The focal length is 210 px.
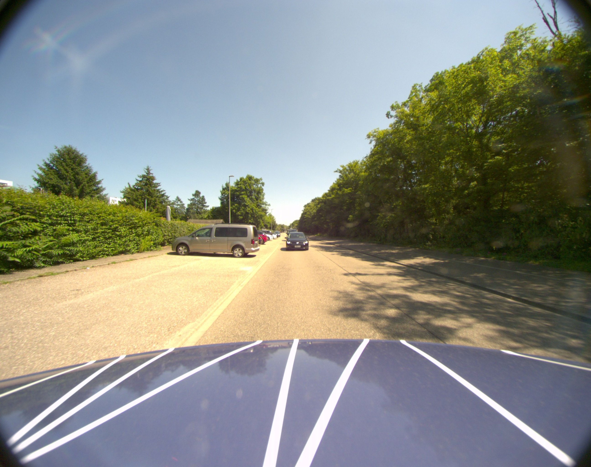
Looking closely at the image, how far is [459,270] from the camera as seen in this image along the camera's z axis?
821 cm

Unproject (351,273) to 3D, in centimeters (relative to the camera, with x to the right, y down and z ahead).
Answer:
(204, 142, 776)

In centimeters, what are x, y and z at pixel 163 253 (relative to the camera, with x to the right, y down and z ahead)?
(-785, 107, 1227)

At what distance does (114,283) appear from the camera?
236 inches

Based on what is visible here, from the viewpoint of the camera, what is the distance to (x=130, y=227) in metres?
10.7

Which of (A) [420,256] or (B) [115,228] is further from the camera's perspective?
(A) [420,256]

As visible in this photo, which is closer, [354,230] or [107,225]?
[107,225]

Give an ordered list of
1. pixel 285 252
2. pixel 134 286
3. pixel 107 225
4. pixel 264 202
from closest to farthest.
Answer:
1. pixel 134 286
2. pixel 107 225
3. pixel 285 252
4. pixel 264 202

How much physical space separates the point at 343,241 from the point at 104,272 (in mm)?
25213

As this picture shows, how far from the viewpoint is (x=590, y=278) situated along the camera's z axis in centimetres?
625

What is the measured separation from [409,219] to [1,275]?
2225 centimetres

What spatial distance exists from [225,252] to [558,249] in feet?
48.2

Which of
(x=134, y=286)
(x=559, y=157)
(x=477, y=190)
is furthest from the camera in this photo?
(x=477, y=190)

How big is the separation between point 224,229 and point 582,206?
52.3 feet

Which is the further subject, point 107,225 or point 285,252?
point 285,252

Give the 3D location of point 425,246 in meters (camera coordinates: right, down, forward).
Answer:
(9.66, 0.79, 15.52)

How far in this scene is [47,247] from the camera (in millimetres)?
6709

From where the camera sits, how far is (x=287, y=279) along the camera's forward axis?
730cm

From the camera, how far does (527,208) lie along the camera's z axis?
387 inches

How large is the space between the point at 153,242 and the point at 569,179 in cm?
1895

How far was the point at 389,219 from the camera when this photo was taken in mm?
21997

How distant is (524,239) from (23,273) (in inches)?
745

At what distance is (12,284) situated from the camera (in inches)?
212
